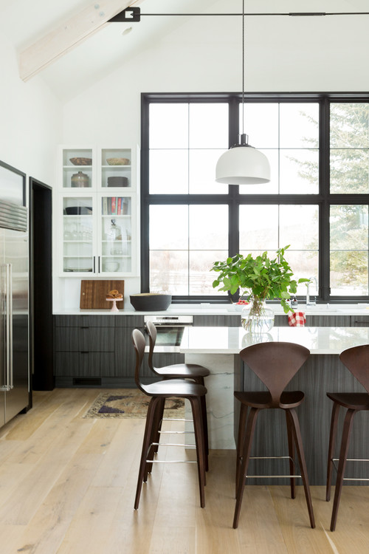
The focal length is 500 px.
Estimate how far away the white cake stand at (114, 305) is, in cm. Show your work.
Endpoints: (105, 299), (123, 299)
True size ≈ 19.5 cm
Size in the image = 123 - 105 = 18 px
Depth = focal length × true size / size in the image = 500 × 19.5 / 18 = 541.7 cm
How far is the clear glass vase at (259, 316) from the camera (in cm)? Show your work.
Endpoints: (257, 298), (257, 334)
True size ≈ 23.3 cm
Size in the image = 334 - 298 = 36 px
Depth = focal length × true size / size in the image = 500 × 23.3 / 36 = 323.6 cm
